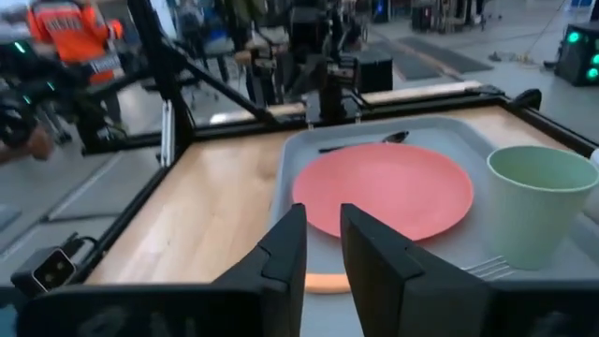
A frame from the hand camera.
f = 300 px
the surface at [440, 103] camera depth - 68.9 cm
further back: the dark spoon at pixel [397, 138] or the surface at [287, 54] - The dark spoon at pixel [397, 138]
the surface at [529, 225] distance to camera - 27.3 cm
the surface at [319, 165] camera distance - 52.4 cm
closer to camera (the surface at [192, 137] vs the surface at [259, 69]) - The surface at [259, 69]
